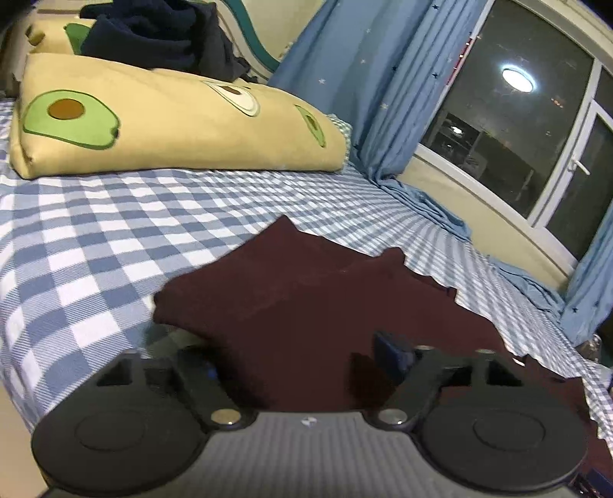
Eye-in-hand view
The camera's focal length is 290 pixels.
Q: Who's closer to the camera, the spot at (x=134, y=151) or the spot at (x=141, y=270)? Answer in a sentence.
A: In this photo, of the spot at (x=134, y=151) and the spot at (x=141, y=270), the one closer to the camera is the spot at (x=141, y=270).
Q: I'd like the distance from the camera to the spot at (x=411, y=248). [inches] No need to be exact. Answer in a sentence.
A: From where the picture was taken, the spot at (x=411, y=248) is about 23 inches away.
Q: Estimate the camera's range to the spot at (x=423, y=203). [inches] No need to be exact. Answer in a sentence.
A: The range from the camera to the spot at (x=423, y=203) is 50 inches.
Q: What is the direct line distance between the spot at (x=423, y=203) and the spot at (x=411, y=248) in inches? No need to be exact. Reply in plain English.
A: Straight-line distance, the spot at (x=423, y=203) to the spot at (x=411, y=248): 32 inches.
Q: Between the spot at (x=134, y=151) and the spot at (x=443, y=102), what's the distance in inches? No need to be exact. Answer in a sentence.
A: The spot at (x=134, y=151) and the spot at (x=443, y=102) sit about 63 inches from each other.
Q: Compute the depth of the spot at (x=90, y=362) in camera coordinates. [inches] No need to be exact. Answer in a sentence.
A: From the lens, the spot at (x=90, y=362) is about 4 inches away.
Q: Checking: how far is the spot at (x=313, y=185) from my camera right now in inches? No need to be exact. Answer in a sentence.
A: The spot at (x=313, y=185) appears at a camera distance of 25 inches.
